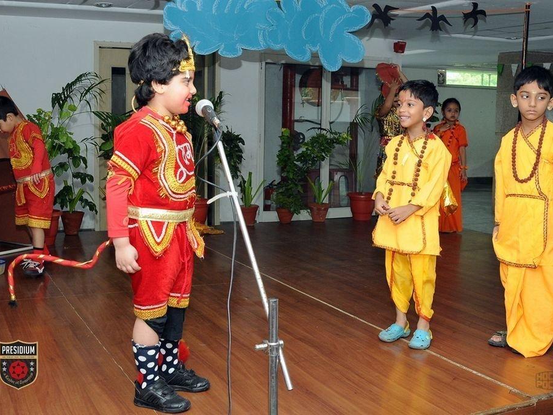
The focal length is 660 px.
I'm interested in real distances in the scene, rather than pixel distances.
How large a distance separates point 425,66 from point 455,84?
1171 mm

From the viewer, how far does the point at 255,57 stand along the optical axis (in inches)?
297

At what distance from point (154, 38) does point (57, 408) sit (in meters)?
1.47

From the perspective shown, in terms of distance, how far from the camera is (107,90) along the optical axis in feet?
23.0

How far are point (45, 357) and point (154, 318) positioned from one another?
0.96 m

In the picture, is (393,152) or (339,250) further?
(339,250)

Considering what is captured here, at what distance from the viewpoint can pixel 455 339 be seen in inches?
137

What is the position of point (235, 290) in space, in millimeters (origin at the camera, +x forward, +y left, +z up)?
(4459, 276, -562)

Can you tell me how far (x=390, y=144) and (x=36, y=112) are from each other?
177 inches

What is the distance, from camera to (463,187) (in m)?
7.09

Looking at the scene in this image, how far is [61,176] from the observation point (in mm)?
6838

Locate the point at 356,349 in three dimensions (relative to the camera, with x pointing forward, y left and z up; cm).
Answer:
(331, -40, -71)

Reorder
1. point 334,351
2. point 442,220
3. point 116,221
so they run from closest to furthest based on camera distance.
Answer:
point 116,221 → point 334,351 → point 442,220

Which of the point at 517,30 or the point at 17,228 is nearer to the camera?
the point at 17,228

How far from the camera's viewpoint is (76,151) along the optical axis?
6054 mm

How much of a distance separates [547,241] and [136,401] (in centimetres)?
199

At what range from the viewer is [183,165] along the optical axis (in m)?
2.48

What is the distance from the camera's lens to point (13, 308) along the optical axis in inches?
155

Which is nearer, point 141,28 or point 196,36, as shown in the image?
point 196,36

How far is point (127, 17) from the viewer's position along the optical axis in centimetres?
676

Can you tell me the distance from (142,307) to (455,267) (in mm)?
3405

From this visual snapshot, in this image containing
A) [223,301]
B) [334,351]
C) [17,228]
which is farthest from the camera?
[17,228]

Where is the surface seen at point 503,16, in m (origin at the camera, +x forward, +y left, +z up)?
(6.85, -2.37, 1.98)
